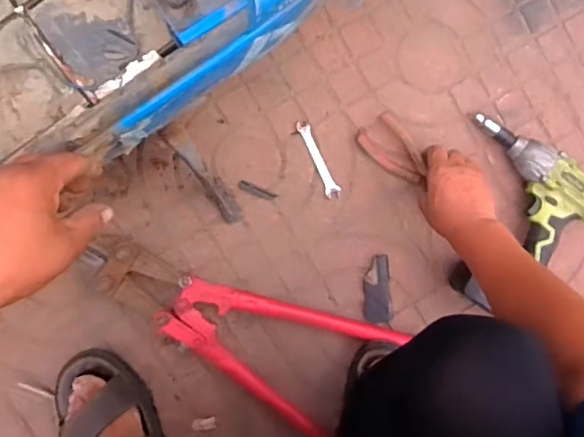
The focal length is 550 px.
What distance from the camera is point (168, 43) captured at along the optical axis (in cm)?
53.0

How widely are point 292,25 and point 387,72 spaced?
0.253 metres

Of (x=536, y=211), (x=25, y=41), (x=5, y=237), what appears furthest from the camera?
(x=536, y=211)

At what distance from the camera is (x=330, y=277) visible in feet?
2.622

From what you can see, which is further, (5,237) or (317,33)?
(317,33)

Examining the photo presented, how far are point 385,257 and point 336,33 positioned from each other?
0.328 meters

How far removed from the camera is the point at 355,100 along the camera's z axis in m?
0.776

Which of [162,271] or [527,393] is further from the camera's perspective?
[162,271]

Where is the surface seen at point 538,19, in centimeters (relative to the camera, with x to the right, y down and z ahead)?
(36.1, -29.3, 77.8)

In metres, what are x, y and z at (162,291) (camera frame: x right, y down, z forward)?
(-0.181, 0.102, 0.803)

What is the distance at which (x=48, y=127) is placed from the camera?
53.2cm

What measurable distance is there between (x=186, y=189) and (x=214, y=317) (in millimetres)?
186

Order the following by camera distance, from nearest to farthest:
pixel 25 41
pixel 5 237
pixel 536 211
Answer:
pixel 5 237 < pixel 25 41 < pixel 536 211

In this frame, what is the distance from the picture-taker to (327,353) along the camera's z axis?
2.631ft

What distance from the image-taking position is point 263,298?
2.578 ft

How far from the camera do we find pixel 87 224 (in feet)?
1.413

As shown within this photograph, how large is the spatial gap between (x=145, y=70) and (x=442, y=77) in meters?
0.442

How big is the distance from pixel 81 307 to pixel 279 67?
16.98 inches

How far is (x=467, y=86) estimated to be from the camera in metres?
0.788

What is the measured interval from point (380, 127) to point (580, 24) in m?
0.340

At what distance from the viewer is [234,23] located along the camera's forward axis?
514 mm

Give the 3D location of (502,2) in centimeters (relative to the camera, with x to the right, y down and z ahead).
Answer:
(30.7, -31.6, 77.9)

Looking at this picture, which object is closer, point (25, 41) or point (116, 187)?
point (25, 41)
